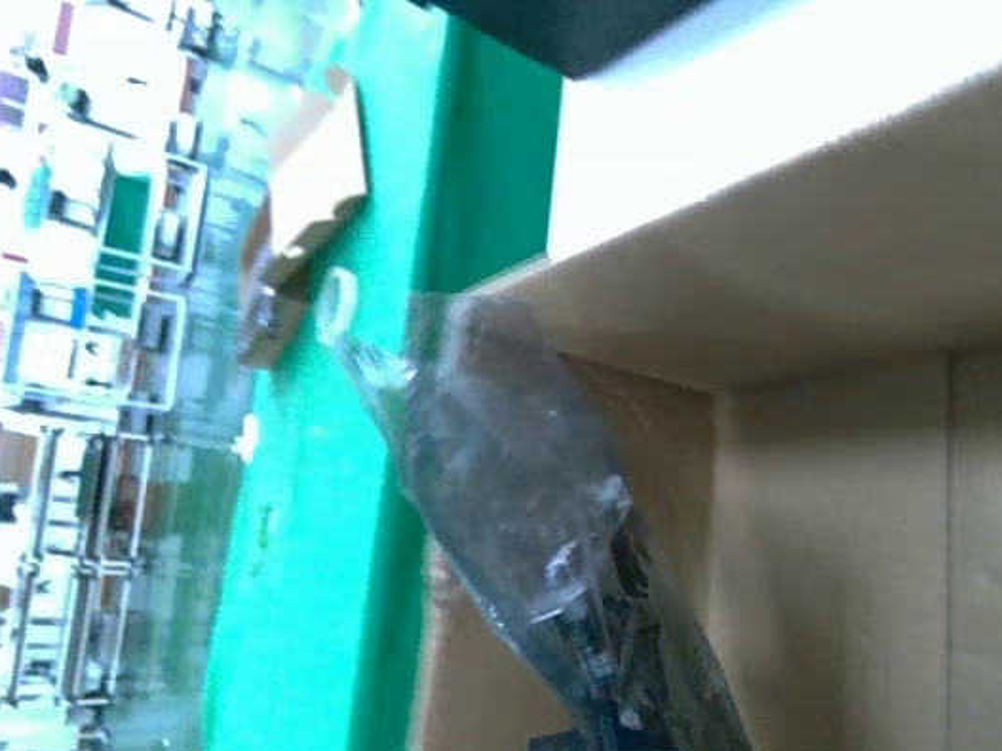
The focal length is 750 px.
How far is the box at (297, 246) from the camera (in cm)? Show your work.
Actual span ~ 43.4 cm
Opposite edges: (267, 365), (344, 71)
Span in pixels = sqrt((344 - 267)**2 + (365 - 71)**2) = 304 px
Distance = focal length * actual span / span in pixels = 750 * 43.4 / 304 = 107.1 cm
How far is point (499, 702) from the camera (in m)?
0.30
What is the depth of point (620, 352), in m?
0.33
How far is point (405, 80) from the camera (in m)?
0.88
